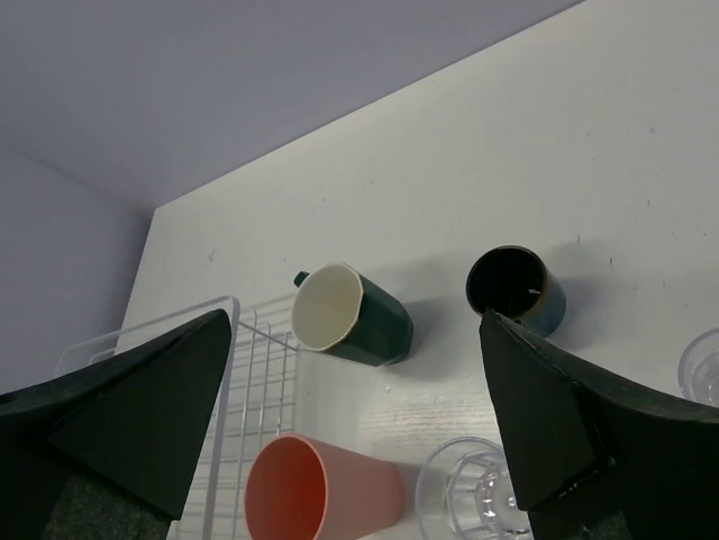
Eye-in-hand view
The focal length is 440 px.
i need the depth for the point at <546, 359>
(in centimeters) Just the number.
10
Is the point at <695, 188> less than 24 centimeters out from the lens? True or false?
false
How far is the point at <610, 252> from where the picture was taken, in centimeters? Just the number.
38
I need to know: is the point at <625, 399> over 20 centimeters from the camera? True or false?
false
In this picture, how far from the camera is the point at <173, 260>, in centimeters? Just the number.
82
